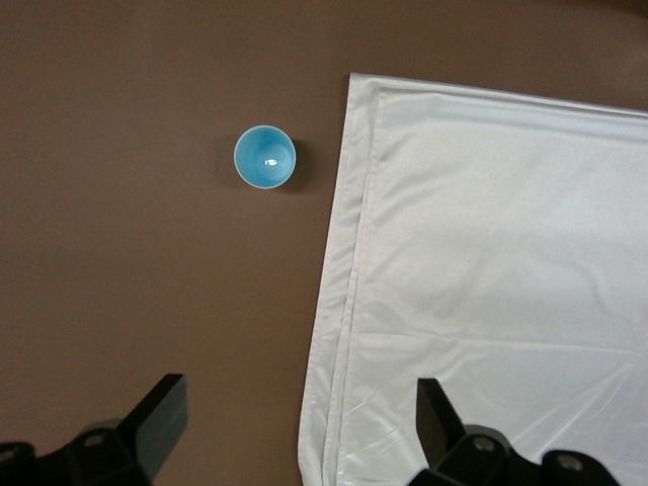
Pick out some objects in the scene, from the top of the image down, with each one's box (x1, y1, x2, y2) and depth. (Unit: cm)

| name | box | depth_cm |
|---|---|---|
| white folded cloth | [299, 75, 648, 486] | 57.8 |
| blue cup | [234, 126, 296, 189] | 56.2 |

